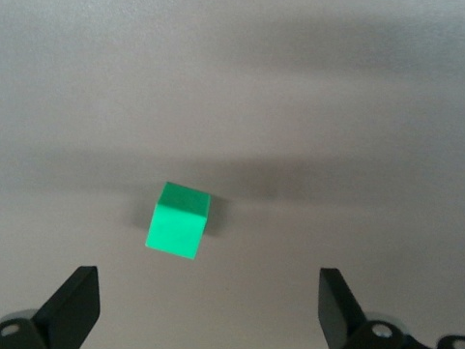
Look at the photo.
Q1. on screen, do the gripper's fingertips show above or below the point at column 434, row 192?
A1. Below

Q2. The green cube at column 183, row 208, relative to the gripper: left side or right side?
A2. Left

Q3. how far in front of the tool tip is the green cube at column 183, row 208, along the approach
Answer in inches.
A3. 3.5 in

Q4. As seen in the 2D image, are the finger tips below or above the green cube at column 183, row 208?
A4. Below

